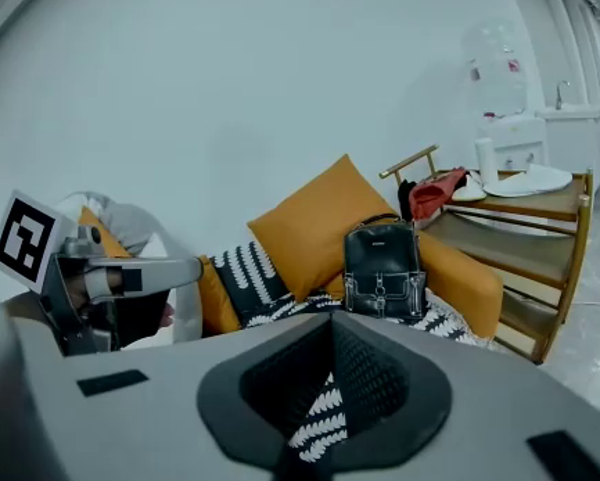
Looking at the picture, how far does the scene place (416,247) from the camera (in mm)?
565

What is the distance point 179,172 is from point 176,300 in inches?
20.92

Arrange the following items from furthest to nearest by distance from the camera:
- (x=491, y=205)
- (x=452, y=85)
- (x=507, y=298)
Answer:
(x=452, y=85) → (x=507, y=298) → (x=491, y=205)

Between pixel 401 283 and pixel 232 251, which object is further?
pixel 232 251

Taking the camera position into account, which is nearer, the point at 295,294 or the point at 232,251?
the point at 295,294

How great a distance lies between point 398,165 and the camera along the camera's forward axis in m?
0.768

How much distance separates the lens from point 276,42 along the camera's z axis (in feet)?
2.173

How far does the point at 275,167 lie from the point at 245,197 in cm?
18.2

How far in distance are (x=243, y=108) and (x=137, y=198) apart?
63.3 centimetres

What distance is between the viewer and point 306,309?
80.6 centimetres

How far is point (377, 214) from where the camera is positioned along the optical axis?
0.753 metres

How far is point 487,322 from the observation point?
0.415 m

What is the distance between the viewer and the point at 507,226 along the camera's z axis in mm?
630

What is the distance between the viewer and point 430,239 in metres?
0.644

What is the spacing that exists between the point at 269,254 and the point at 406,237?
20.47 inches

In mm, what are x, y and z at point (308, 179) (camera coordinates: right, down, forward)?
(33, -264, 883)

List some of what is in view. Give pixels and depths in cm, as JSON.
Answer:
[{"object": "backpack", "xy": [385, 265], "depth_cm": 61.6}]

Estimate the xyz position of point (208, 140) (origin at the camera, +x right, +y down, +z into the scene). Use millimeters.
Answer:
(-396, -405, 799)
